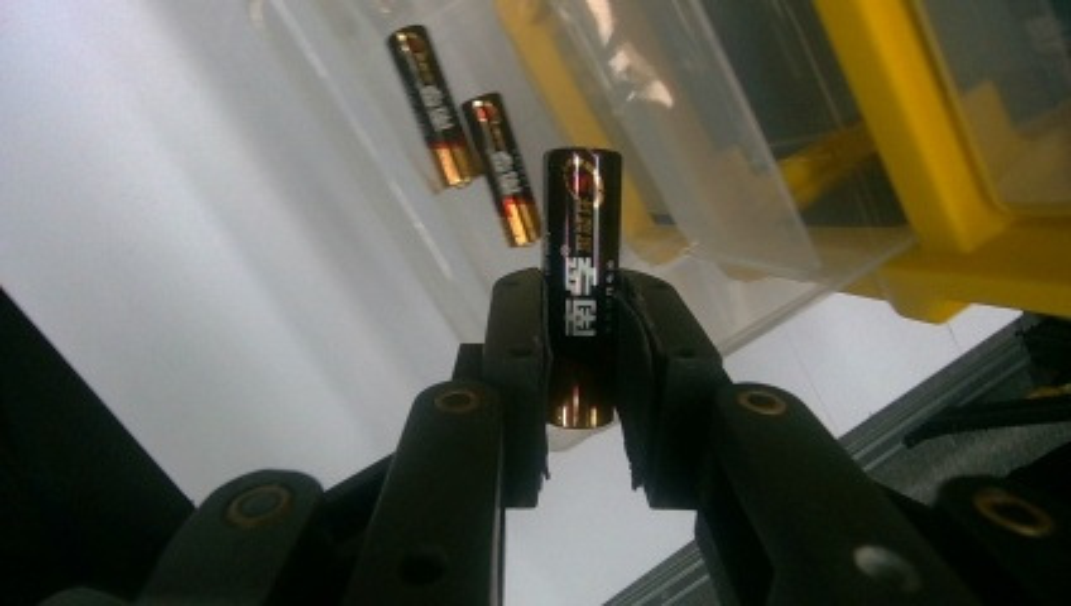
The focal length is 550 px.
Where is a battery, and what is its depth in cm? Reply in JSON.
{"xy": [486, 107], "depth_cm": 17.1}
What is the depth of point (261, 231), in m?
0.29
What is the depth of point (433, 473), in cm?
6.1
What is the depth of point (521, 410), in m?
0.08
